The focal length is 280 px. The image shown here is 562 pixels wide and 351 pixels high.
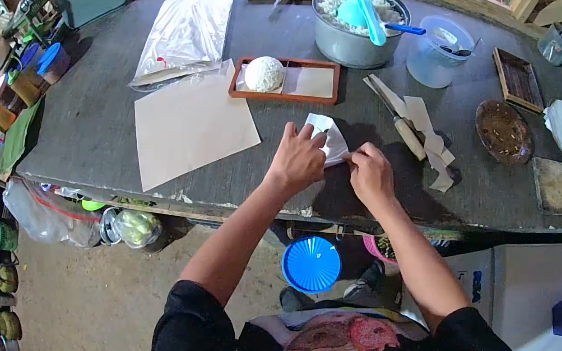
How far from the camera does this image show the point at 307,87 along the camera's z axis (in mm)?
618

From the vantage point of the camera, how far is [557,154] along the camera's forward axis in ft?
1.633

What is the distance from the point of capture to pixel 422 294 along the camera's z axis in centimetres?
36.0

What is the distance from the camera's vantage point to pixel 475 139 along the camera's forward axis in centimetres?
54.9

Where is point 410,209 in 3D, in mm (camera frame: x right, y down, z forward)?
(257, 69, 509)

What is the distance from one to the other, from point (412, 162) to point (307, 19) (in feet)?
1.689

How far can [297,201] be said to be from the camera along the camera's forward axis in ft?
1.746

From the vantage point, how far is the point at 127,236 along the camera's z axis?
1269 millimetres

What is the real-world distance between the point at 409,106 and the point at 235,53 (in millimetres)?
463

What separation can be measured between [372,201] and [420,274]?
15.1 cm

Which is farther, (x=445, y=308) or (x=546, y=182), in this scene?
(x=546, y=182)

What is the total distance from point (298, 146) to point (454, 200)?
355 millimetres

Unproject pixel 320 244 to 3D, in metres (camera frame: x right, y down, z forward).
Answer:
(0.173, 0.315, 1.226)

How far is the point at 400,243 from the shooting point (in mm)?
417

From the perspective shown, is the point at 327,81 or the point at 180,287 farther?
the point at 327,81

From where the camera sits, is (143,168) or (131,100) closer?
(143,168)

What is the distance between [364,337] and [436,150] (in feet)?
1.352

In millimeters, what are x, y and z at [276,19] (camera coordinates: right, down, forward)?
(-30, -465, 736)

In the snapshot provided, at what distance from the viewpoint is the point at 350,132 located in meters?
0.576

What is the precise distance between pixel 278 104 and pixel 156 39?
482 millimetres

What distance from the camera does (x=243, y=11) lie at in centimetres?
75.5
